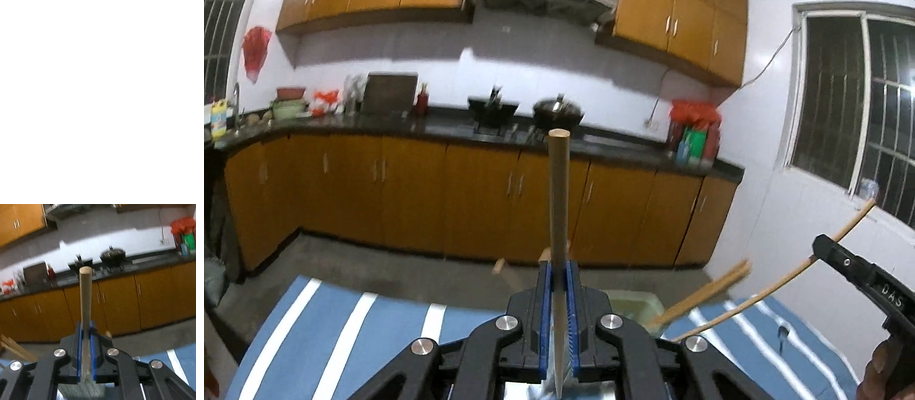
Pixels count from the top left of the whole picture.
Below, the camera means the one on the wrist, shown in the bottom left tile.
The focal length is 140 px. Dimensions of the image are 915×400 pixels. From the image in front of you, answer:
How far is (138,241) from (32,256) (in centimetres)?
159.8

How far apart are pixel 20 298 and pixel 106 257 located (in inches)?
45.37

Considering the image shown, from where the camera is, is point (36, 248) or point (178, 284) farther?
point (36, 248)

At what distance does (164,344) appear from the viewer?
1.317 metres

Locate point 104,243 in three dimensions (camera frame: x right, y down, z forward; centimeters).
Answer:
(10.3, -78.2, 179.8)

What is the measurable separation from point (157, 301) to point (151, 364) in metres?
1.501

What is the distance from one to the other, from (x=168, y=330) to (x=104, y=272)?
99.5 cm

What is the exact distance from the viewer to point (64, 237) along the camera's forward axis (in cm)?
181.3

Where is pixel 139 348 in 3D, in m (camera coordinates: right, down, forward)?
(0.435, 0.486, 1.368)

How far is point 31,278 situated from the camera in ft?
6.504

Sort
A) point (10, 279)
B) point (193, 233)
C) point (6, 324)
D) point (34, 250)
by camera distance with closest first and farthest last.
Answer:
point (193, 233) < point (6, 324) < point (34, 250) < point (10, 279)

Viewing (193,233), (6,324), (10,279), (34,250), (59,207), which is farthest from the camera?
(10,279)

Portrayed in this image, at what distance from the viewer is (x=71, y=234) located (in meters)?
1.785

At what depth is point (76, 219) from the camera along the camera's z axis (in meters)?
1.712

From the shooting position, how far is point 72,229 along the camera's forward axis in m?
1.760

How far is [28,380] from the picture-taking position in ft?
0.206

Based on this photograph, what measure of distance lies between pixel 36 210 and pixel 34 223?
6.96 inches

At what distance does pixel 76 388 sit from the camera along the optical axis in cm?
31.5

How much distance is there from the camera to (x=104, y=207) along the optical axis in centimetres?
162.2

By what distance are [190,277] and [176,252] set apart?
0.594m

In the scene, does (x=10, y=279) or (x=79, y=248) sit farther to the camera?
(x=10, y=279)

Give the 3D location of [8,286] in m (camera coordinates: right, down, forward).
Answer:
(-1.495, -0.231, 2.007)

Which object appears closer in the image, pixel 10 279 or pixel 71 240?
pixel 71 240
